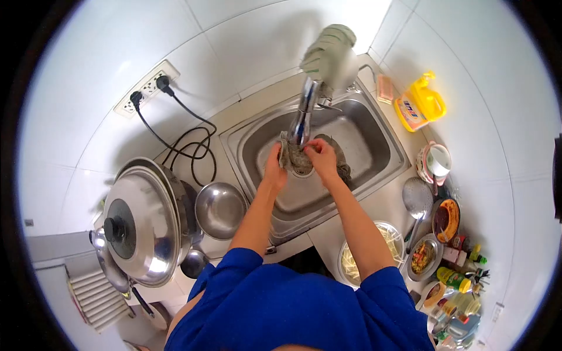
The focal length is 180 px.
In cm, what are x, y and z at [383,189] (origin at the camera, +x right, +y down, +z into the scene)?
(31.2, 3.6, 57.6)

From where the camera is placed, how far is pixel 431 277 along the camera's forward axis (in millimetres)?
524

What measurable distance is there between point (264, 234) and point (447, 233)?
0.710 metres

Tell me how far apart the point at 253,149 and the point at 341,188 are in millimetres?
502

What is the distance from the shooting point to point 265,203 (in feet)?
1.349

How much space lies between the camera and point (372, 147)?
2.240 ft

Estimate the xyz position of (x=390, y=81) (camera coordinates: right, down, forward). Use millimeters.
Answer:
(389, -395, 577)

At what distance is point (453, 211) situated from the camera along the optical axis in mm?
514

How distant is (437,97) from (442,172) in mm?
249

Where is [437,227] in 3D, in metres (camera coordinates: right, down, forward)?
(0.582, 0.198, 0.544)

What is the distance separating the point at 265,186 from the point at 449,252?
0.782 m

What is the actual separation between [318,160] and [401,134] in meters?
0.412

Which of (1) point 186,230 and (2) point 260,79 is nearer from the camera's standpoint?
(1) point 186,230

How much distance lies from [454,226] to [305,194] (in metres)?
0.684

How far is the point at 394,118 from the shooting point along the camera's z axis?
58.2 cm

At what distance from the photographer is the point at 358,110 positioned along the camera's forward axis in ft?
2.073

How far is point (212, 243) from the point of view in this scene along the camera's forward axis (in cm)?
61.1

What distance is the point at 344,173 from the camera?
73.2 centimetres

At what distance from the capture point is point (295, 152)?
449mm

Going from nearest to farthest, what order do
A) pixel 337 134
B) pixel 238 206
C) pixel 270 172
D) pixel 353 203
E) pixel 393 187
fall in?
pixel 353 203
pixel 270 172
pixel 238 206
pixel 393 187
pixel 337 134

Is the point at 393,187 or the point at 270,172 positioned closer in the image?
the point at 270,172

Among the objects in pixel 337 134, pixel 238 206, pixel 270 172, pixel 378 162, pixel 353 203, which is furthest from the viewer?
pixel 337 134
